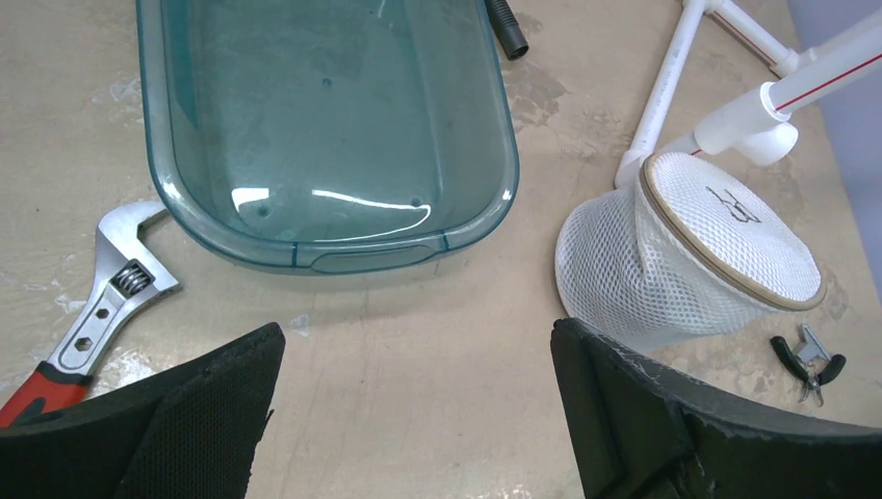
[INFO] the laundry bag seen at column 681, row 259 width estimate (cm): 19.2
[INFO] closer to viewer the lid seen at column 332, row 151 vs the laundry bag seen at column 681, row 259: laundry bag
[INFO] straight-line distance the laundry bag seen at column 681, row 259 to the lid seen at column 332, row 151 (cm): 28.8
